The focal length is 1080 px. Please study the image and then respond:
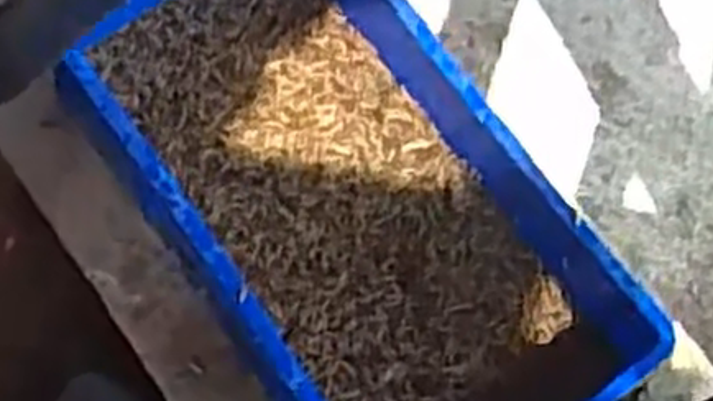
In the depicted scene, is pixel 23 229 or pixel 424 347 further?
pixel 23 229

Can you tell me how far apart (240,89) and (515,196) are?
0.339 metres

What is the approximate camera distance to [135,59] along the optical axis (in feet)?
4.111

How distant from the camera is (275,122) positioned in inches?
48.16

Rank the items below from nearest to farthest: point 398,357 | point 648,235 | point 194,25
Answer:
point 398,357, point 194,25, point 648,235

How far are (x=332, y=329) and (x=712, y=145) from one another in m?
0.643

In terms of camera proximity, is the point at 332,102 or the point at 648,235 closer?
the point at 332,102

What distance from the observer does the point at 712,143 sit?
1473mm

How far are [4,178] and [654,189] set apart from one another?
0.851m

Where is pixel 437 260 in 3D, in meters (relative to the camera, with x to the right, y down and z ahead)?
(0.088, 0.065, 1.166)

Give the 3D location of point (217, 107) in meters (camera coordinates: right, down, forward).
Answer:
(-0.157, -0.105, 1.226)

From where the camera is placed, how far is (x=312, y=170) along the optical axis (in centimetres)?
120.7

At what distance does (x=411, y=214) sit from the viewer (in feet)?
3.871

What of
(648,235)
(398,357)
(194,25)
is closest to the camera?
(398,357)

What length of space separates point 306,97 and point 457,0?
412mm

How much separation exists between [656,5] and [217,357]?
0.820 m

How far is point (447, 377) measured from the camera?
1.126m

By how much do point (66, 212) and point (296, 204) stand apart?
27.8cm

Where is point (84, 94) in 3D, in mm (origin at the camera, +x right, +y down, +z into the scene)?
(-277, -108, 1110)

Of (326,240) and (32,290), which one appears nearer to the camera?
(326,240)

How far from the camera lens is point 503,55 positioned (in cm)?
150.8

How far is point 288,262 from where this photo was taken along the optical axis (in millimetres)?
1163

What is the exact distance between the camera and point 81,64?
1091 mm
